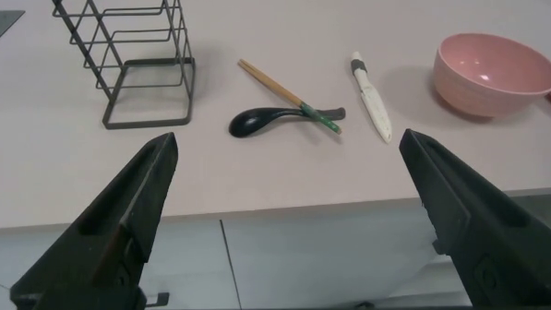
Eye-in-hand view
Input: Range to the point at (x=521, y=136)?
Output: Around 43.6 cm.
Input: Estimate how far the point at (x=520, y=191) lies from the point at (x=544, y=242) in the physical scene.
Output: About 38.5 cm.
Input: How far is the point at (x=94, y=252) to the point at (x=231, y=261)?
Output: roughly 46.1 cm
Input: Who is nearer to the camera, the point at (x=520, y=191) or the point at (x=297, y=84)?
Output: The closer one is the point at (x=520, y=191).
Input: Looking at this photo, would you say the point at (x=544, y=242) is nearer to the camera than the point at (x=404, y=73)?
Output: yes
Input: is the camera less than 3 cm away from the point at (x=94, y=252)
Output: no
